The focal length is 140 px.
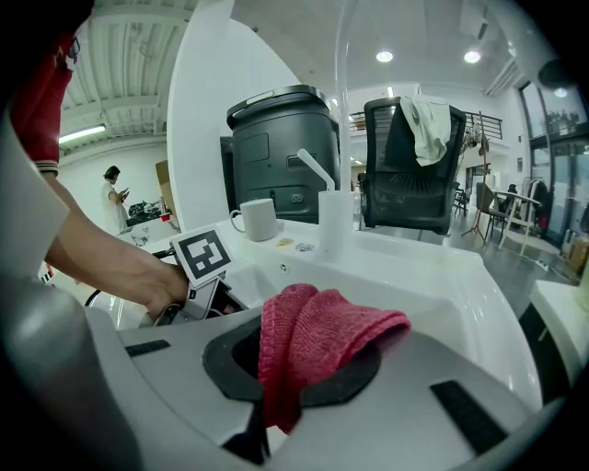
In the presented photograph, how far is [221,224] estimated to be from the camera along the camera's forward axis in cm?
48.6

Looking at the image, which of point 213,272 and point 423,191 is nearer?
point 213,272

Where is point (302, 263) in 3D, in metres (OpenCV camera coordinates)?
(0.011, 0.053, 0.250)

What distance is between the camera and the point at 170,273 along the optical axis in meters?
0.128

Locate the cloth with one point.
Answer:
[318,332]

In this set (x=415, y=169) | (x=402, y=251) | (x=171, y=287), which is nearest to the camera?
(x=171, y=287)

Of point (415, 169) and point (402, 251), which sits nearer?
point (402, 251)

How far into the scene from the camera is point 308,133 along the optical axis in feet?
1.675

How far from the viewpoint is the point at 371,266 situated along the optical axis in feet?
0.665

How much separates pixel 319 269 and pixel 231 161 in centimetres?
95.9

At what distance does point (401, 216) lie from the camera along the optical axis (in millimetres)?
594

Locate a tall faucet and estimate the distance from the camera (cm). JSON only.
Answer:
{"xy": [332, 216], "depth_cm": 20.2}

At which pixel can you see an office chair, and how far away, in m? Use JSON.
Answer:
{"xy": [409, 175], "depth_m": 0.539}

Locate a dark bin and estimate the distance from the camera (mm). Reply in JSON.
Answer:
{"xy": [282, 148], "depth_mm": 549}

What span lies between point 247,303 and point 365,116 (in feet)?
2.756

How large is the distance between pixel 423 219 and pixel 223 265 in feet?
2.697

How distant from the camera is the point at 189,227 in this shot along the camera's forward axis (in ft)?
1.839

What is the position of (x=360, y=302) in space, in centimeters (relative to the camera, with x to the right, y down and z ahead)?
(9.4, 10.0, 18.2)

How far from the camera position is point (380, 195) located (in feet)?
2.099

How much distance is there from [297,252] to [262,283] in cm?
14.0

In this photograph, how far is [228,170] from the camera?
797 mm
